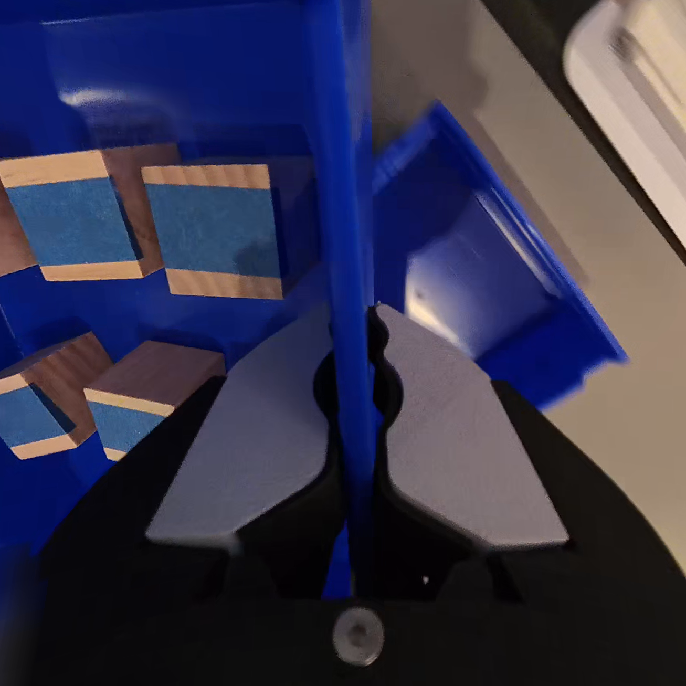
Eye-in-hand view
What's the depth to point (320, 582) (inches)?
4.0 in from the camera.
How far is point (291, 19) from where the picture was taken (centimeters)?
The depth is 13.0 cm.
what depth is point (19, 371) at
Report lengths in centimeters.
Looks like 17.5 cm.
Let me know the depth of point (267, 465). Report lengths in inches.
It's 2.9 in away.
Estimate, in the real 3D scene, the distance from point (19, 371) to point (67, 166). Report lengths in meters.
My estimate is 0.093 m.
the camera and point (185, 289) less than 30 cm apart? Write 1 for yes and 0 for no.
1
